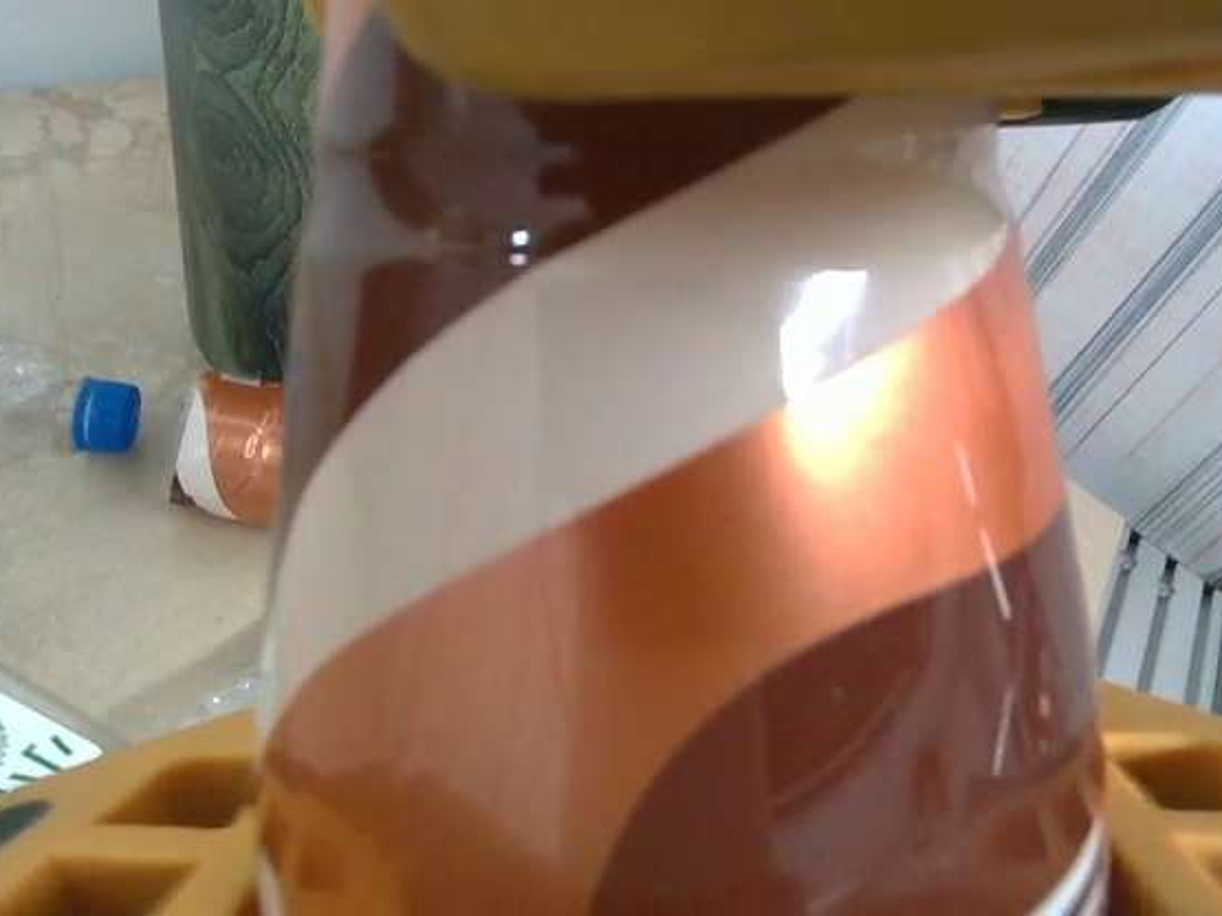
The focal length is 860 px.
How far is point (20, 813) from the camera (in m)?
0.063
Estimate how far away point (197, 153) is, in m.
0.343
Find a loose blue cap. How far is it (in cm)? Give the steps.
Pixel: (106, 417)
Edge pixels: (101, 454), (111, 380)
Apparent size = √((111 - 101)² + (454 - 380)²) = 75 px
Physical size ≈ 3.2 cm
Depth = focal length × physical size / apparent size = 860 × 3.2 / 75 = 36.7 cm
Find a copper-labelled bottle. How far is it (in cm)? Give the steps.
Pixel: (234, 456)
Edge pixels: (218, 515), (246, 381)
Apparent size = √((246 - 218)² + (515 - 381)²) = 137 px
Physical size ≈ 5.3 cm
Depth = focal length × physical size / apparent size = 860 × 5.3 / 137 = 33.3 cm
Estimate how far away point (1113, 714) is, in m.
0.073
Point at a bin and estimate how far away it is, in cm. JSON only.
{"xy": [230, 148], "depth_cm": 32.8}
